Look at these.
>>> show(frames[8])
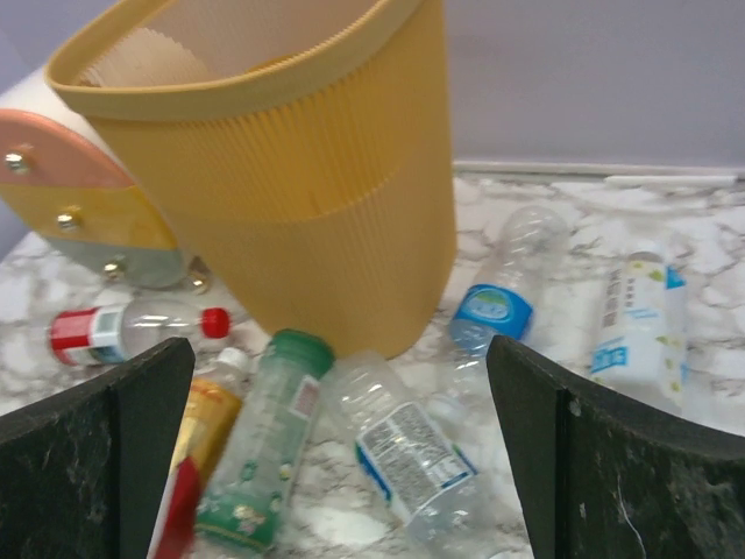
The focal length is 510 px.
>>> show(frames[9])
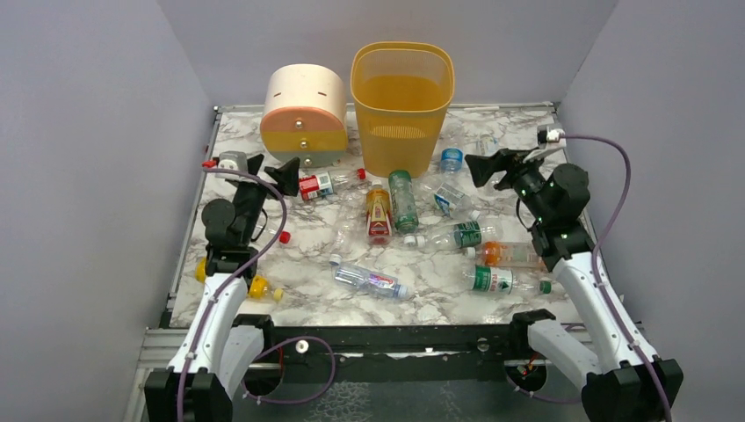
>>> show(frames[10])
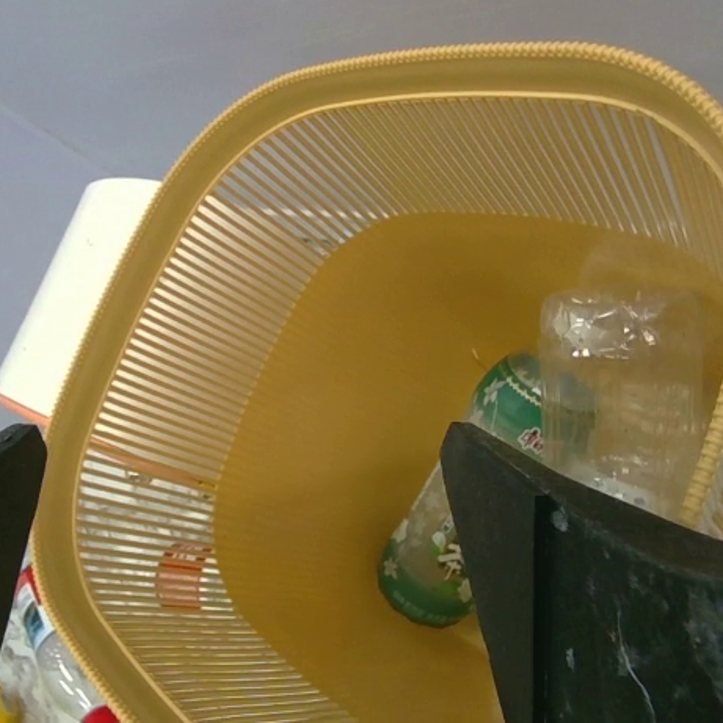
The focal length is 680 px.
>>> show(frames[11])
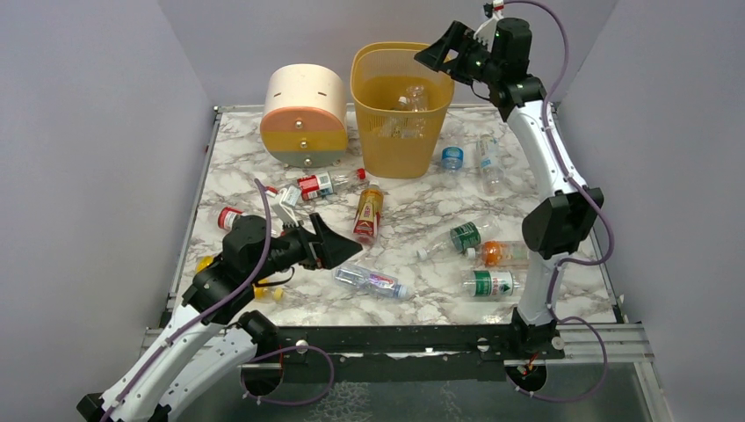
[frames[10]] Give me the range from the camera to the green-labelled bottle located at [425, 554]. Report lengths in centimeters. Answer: Approximately 40.1 centimetres.
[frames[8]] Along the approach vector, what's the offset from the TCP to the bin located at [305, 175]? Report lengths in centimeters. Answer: Approx. 15.7 centimetres.
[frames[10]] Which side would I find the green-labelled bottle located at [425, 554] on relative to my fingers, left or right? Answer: For the green-labelled bottle located at [425, 554], it's right.
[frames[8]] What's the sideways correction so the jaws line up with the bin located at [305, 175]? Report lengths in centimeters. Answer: That's 2.3 centimetres to the left.
